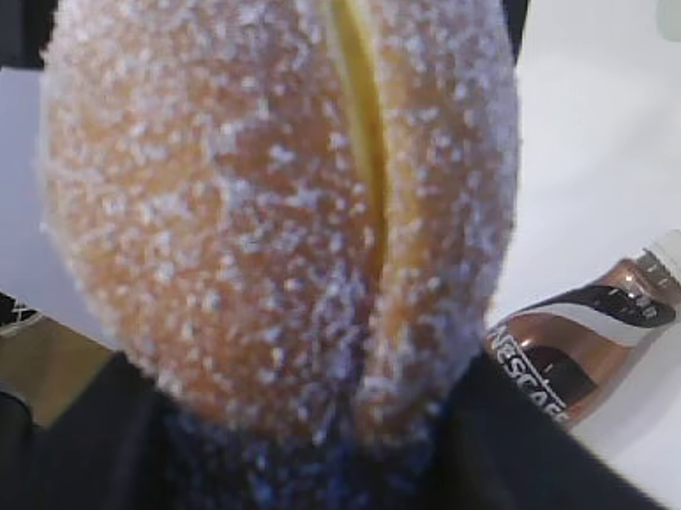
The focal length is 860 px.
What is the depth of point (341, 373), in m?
0.084
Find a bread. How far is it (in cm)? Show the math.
Location: (281, 126)
Edge pixels: (43, 187), (514, 187)
Apparent span = 514 - 43 = 471 px
Actual span ≈ 5.0 cm
Distance = focal length × actual span / apparent span = 860 × 5.0 / 471 = 9.1 cm
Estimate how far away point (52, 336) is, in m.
2.675
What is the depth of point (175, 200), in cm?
8.4
